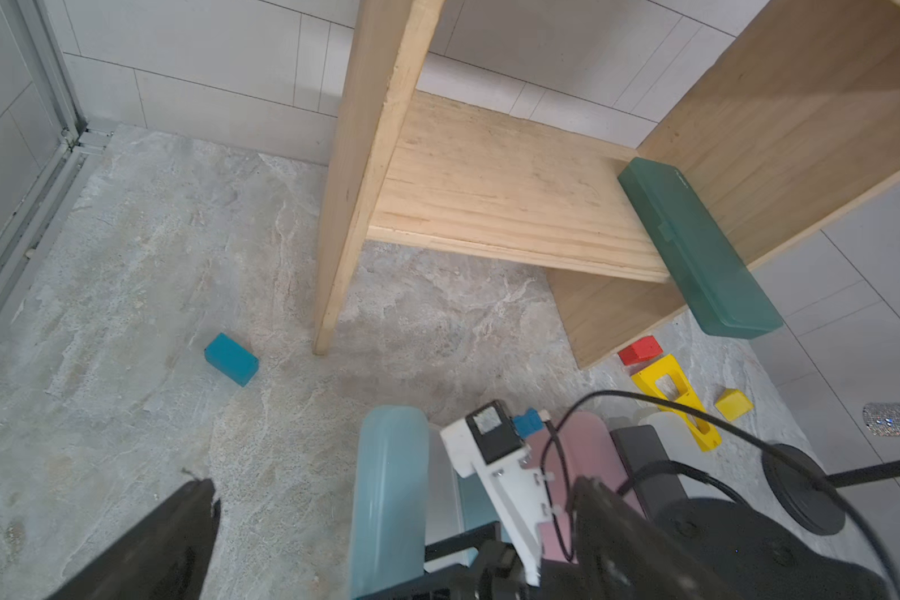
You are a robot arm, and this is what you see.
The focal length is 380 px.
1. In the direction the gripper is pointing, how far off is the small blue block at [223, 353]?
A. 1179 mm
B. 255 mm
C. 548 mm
B. 255 mm
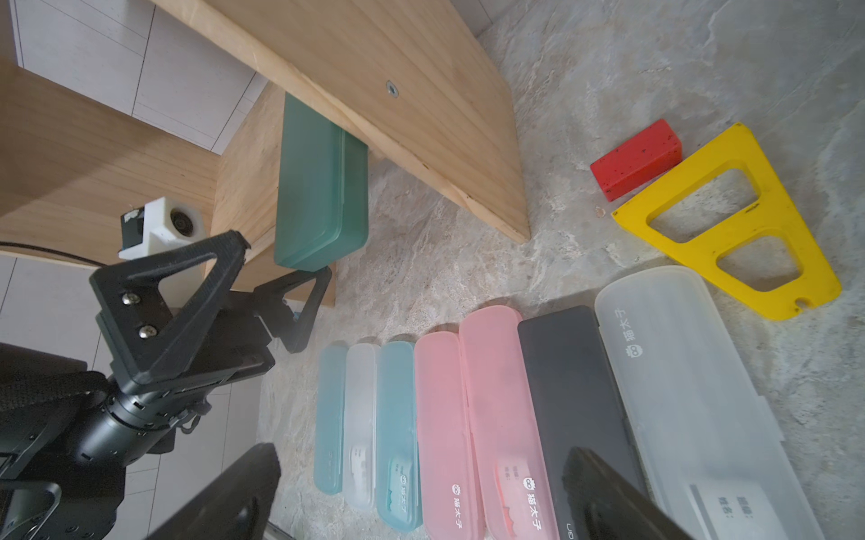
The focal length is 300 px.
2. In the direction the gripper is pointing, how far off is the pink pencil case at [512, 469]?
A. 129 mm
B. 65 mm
A. 129 mm
